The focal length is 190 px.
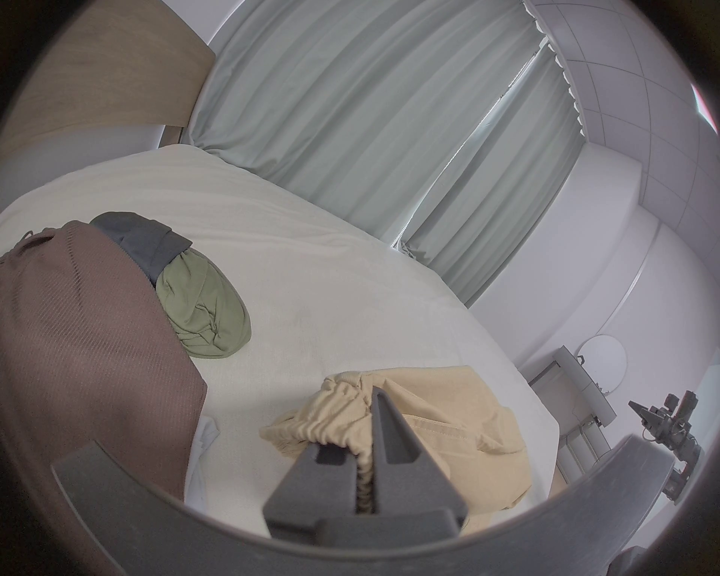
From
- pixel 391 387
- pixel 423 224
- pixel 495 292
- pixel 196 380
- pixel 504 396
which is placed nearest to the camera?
pixel 391 387

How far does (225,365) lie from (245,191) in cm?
63.6

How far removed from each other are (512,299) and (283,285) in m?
2.264

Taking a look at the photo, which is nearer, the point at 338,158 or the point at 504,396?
the point at 504,396

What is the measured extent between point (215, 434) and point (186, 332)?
0.331 feet

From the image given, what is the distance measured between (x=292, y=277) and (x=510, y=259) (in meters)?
2.290

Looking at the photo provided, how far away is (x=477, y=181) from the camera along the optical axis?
1.159 m

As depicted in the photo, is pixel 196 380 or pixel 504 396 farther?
pixel 504 396

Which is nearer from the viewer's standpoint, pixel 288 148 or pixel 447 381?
pixel 447 381

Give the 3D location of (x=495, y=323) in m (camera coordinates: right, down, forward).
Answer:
(1.479, 0.382, 1.845)

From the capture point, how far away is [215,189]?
0.445 m

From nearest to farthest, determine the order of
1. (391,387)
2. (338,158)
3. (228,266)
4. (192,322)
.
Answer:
(391,387)
(192,322)
(228,266)
(338,158)

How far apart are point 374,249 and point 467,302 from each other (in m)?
1.606

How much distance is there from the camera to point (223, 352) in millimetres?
170

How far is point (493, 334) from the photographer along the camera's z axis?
1840 millimetres

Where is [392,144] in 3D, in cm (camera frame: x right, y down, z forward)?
(18.4, -81.7, 93.8)

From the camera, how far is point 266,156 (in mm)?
799

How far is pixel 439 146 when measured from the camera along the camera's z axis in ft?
3.249

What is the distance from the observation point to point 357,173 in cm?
101.5

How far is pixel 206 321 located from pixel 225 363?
49 mm

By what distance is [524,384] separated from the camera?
28.94 inches

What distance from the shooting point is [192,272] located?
0.596 ft

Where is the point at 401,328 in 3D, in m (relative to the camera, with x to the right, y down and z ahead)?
(0.099, 0.095, 0.456)
